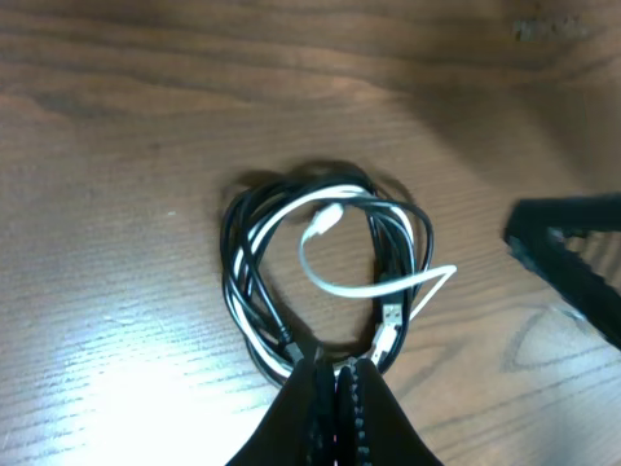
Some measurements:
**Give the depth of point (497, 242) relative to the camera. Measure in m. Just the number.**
0.315

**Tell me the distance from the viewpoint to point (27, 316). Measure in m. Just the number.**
0.210

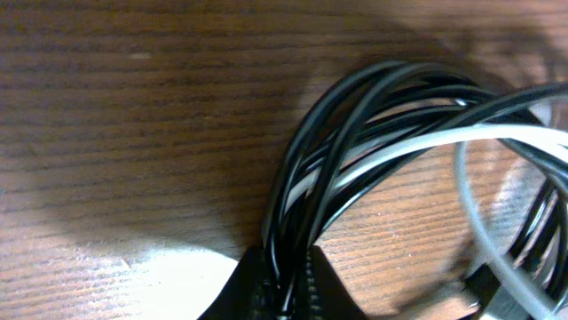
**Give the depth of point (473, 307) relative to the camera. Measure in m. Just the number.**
0.147

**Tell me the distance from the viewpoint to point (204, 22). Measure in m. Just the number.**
0.063

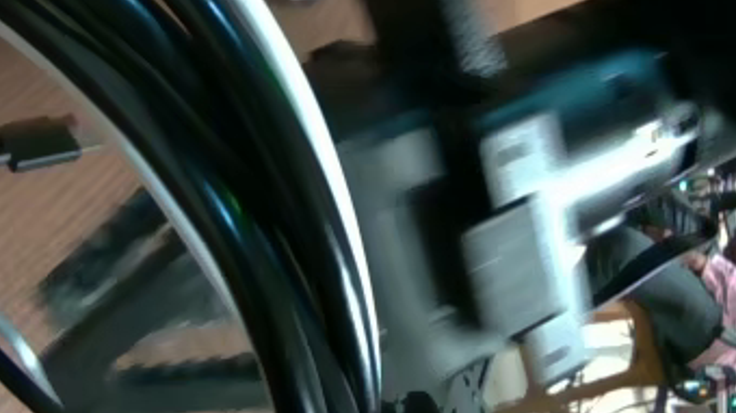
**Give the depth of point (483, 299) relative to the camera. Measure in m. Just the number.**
0.135

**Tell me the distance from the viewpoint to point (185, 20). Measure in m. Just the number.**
0.071

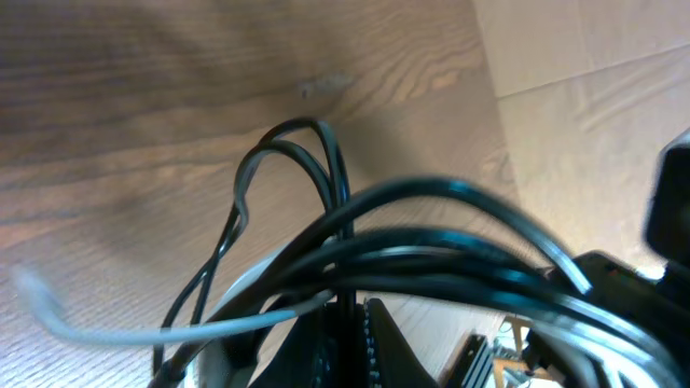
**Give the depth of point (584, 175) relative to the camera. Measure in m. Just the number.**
0.720

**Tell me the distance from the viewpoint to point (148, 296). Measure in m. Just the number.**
0.229

